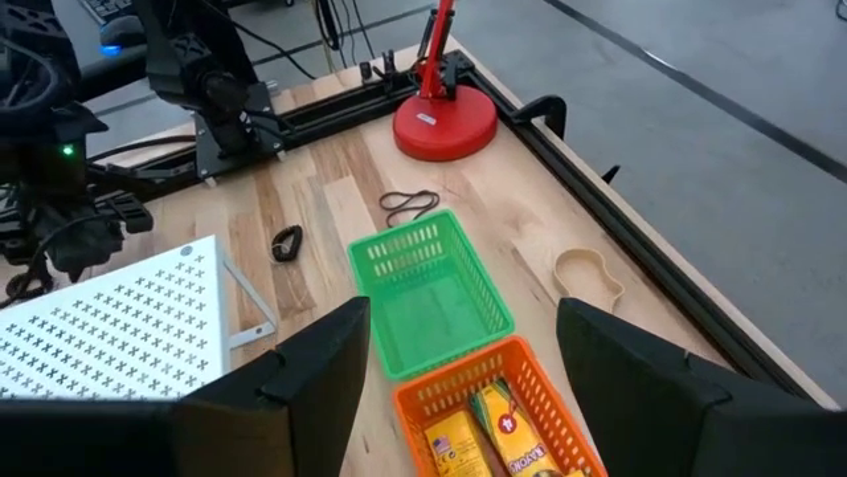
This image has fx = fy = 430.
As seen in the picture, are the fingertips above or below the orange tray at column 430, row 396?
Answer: Above.
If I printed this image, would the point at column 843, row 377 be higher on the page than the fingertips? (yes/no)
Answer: No.
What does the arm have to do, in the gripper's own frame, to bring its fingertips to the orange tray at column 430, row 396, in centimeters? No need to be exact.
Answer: 1 to the left; 19 down; 19 forward
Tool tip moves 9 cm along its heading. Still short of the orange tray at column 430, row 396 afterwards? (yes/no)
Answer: Yes.
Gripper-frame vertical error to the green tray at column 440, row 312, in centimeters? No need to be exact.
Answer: 16 down
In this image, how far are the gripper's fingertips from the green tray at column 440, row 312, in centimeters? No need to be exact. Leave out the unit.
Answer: 33
